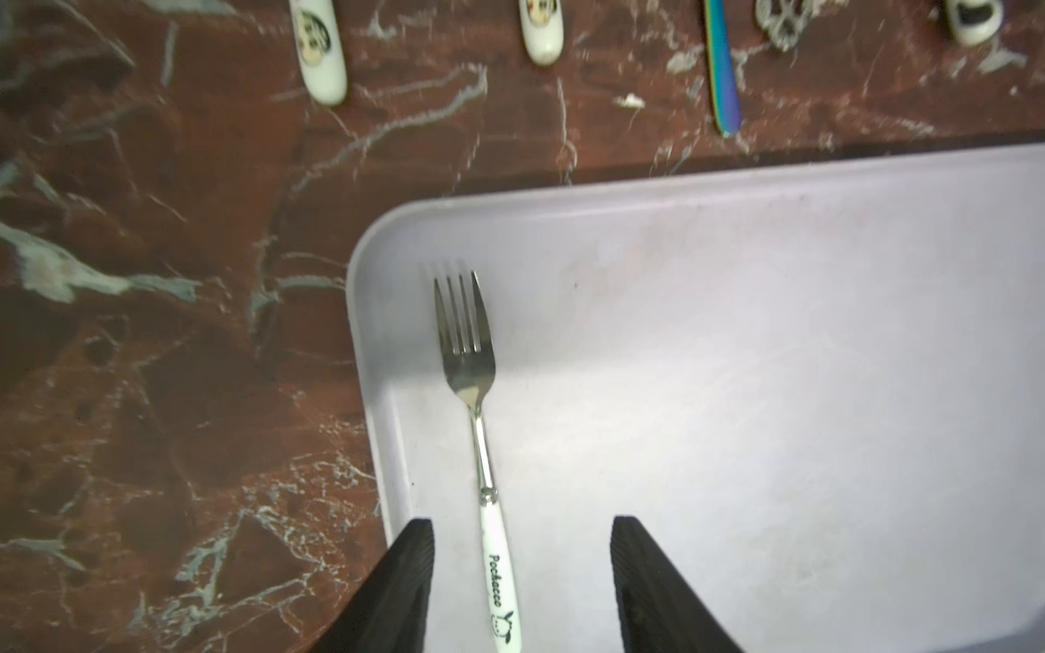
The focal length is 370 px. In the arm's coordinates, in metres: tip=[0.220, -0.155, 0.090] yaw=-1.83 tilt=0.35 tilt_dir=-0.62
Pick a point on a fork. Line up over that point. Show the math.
Fork: pixel (467, 362)
Going straight down, the gripper lands at: (501, 415)
Error right in the image ≈ -0.016 m
Error up in the image ≈ 0.025 m
Image right, in the arm's axes = (cos(yaw), sin(yaw)) = (cos(-1.83), sin(-1.83)) = (-0.256, -0.967)
Image up, in the arm's axes = (-sin(yaw), cos(yaw)) = (0.967, -0.256)
Move = error right × image right + error up × image up = -0.016 × (-0.256, -0.967) + 0.025 × (0.967, -0.256) = (0.028, 0.009) m
New position = tip + move = (0.220, -0.155) + (0.028, 0.009) = (0.248, -0.146) m
Length of the move = √(0.028² + 0.009²) = 0.029 m
Lined up before the move (within 0.02 m)? 0.029 ≥ 0.02, so no
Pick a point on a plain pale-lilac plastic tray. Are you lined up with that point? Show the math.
Plain pale-lilac plastic tray: pixel (792, 396)
Going straight down, the gripper lands at: (501, 415)
Error right in the image ≈ 0.146 m
Error up in the image ≈ 0.003 m
Image right, in the arm's axes = (cos(yaw), sin(yaw)) = (cos(-1.83), sin(-1.83)) = (-0.256, -0.967)
Image up, in the arm's axes = (-sin(yaw), cos(yaw)) = (0.967, -0.256)
Move = error right × image right + error up × image up = 0.146 × (-0.256, -0.967) + 0.003 × (0.967, -0.256) = (-0.034, -0.142) m
New position = tip + move = (0.220, -0.155) + (-0.034, -0.142) = (0.186, -0.297) m
Length of the move = √((-0.034)² + (-0.142)²) = 0.146 m
Lined up (within 0.02 m)? 0.146 ≥ 0.02, so no
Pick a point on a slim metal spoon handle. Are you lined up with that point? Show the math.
Slim metal spoon handle: pixel (724, 73)
Going straight down, the gripper lands at: (501, 415)
Error right in the image ≈ 0.099 m
Error up in the image ≈ 0.142 m
Image right, in the arm's axes = (cos(yaw), sin(yaw)) = (cos(-1.83), sin(-1.83)) = (-0.256, -0.967)
Image up, in the arm's axes = (-sin(yaw), cos(yaw)) = (0.967, -0.256)
Move = error right × image right + error up × image up = 0.099 × (-0.256, -0.967) + 0.142 × (0.967, -0.256) = (0.112, -0.132) m
New position = tip + move = (0.220, -0.155) + (0.112, -0.132) = (0.332, -0.287) m
Length of the move = √(0.112² + (-0.132)²) = 0.173 m
Lined up (within 0.02 m)? 0.173 ≥ 0.02, so no
